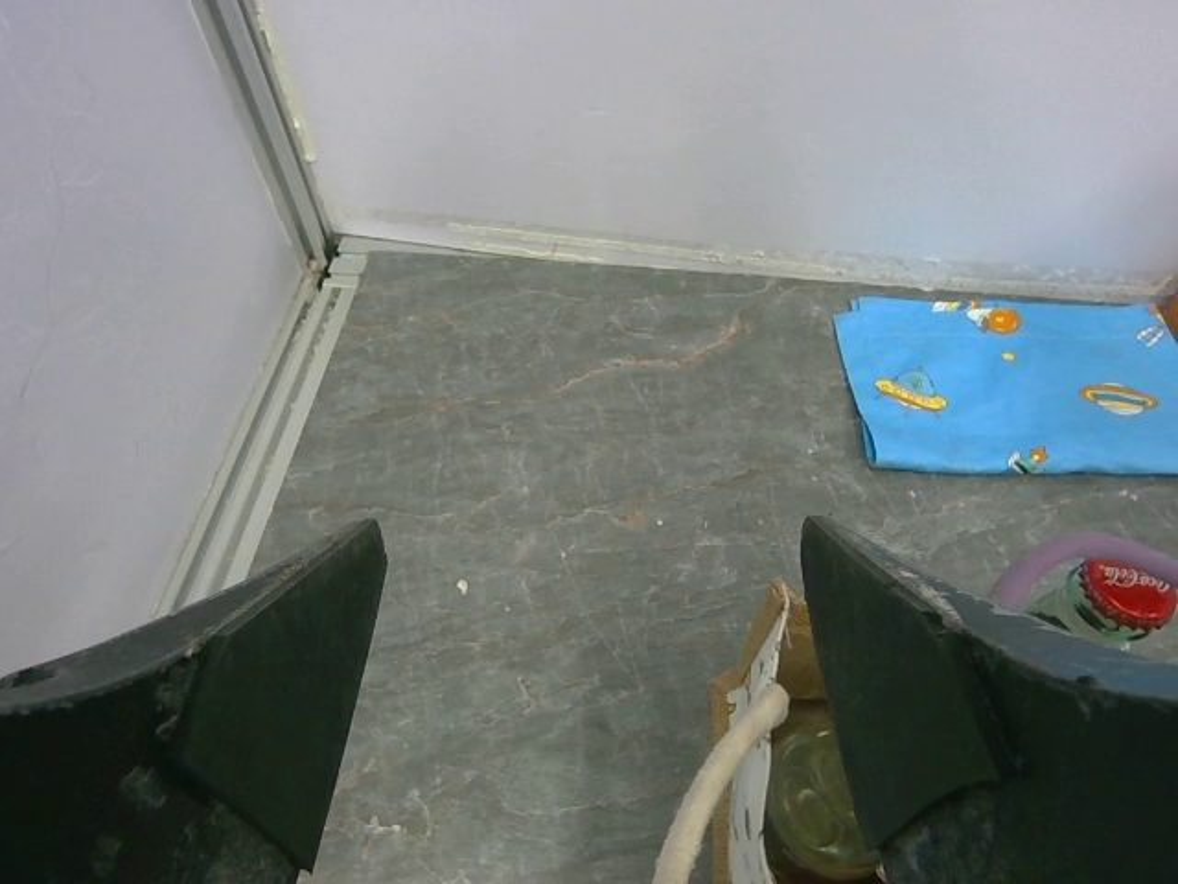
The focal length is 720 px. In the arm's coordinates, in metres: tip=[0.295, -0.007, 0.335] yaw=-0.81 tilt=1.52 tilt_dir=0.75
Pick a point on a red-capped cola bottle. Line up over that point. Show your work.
Red-capped cola bottle: at (1127, 593)
Spot straight below the gripper: (580, 813)
Error right in the image: about 0.175 m
Error up in the image: about 0.021 m
Image right, in the arm's axes = (cos(yaw), sin(yaw)) = (cos(-0.81), sin(-0.81)) = (0.689, -0.724)
Image up, in the arm's axes = (-sin(yaw), cos(yaw)) = (0.724, 0.689)
Move = error right * image right + error up * image up = 0.175 * (0.689, -0.724) + 0.021 * (0.724, 0.689) = (0.136, -0.112) m
Target = tip + move = (0.295, -0.007) + (0.136, -0.112) = (0.431, -0.119) m
Length of the move = sqrt(0.136^2 + (-0.112)^2) = 0.176 m
Lined up before the move (within 0.02 m)? 0.176 >= 0.02, so no
